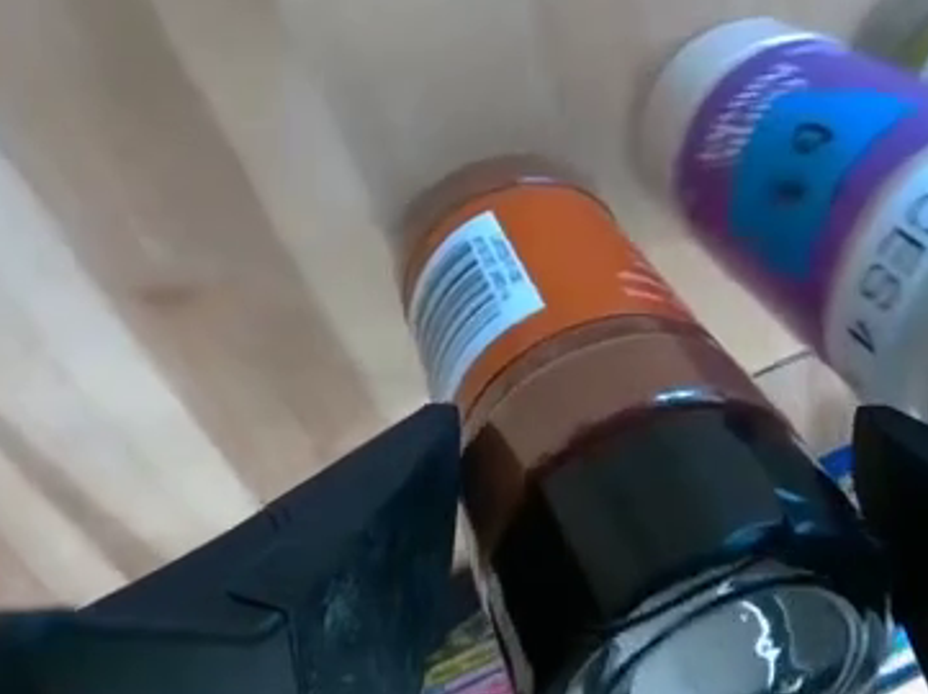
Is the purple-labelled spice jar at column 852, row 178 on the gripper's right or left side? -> Hmm, right.
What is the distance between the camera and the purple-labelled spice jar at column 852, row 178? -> I'd estimate 13 cm.
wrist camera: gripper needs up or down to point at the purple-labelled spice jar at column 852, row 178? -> In the picture, up.
